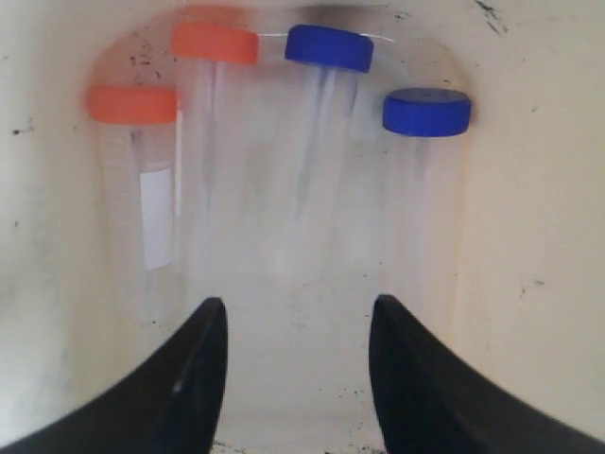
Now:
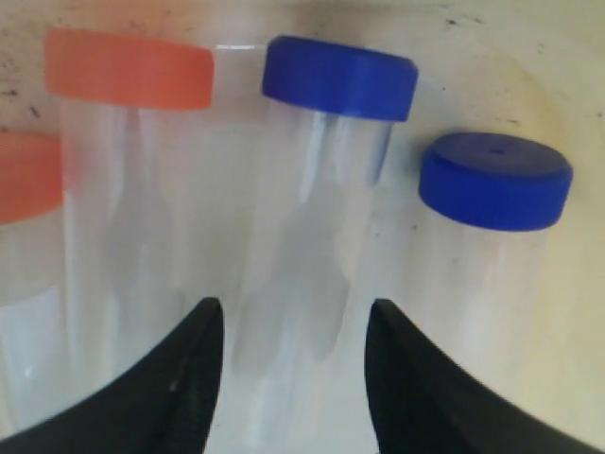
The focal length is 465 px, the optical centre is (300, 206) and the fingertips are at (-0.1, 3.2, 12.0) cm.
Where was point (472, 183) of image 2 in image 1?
[409, 110]
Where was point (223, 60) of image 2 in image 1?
[264, 42]
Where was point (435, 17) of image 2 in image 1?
[385, 13]
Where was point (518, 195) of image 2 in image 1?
[437, 115]
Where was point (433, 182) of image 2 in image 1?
[390, 113]
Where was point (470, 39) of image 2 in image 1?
[411, 27]
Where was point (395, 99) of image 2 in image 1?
[360, 59]
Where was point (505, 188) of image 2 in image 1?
[428, 112]
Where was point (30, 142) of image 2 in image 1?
[157, 89]
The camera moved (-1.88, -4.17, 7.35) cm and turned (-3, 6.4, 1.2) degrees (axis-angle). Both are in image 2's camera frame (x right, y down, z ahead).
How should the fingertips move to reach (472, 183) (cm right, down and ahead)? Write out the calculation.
Match in image 1: (409, 110)
Lens distortion: small
Without the rotation = (409, 110) rotated by (3, -6.4, -1.2) degrees = (354, 85)
Parallax in x = 354 − 472 = -118 px
Pixels from centre = 354 − 300 = 54 px
Depth = (focal length × move right − pixels from centre × move ahead) ÷ parallax = (465 × (-1.88) − 54 × 7.35) ÷ (-118) = (-874.2 − 396.9) ÷ (-118) = -1271.1 ÷ (-118) = 10.8 cm
Right of the camera = (x − centre x) × depth ÷ focal length = (472 − 300) × 10.8 ÷ 465 = 4.0 cm
Down from the camera = (y − centre y) × depth ÷ focal length = (183 − 206) × 10.8 ÷ 465 = -0.5 cm
Offset = (right, down, depth) − fingertips = (4.0, -0.5, 10.8) − (-0.1, 3.2, 12.0) = (4.1, -3.7, -1.2) cm
Between the fingers? no
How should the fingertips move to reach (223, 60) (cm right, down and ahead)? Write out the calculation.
Match in image 1: (264, 42)
Lens distortion: small
Without the rotation = (264, 42) rotated by (3, -6.4, -1.2) degrees = (206, 13)
Parallax in y = 13 − 60 = -47 px
Pixels from centre = 13 − 206 = -193 px
Depth = (focal length × move down − pixels from centre × move ahead) ÷ parallax = (465 × (-4.17) − (-193) × 7.35) ÷ (-47) = (-1939.05 − (-1418.55)) ÷ (-47) = -520.5 ÷ (-47) = 11.1 cm
Right of the camera = (x − centre x) × depth ÷ focal length = (223 − 300) × 11.1 ÷ 465 = -1.8 cm
Down from the camera = (y − centre y) × depth ÷ focal length = (60 − 206) × 11.1 ÷ 465 = -3.5 cm
Offset = (right, down, depth) − fingertips = (-1.8, -3.5, 11.1) − (-0.1, 3.2, 12.0) = (-1.7, -6.7, -0.9) cm
Between the fingers? no
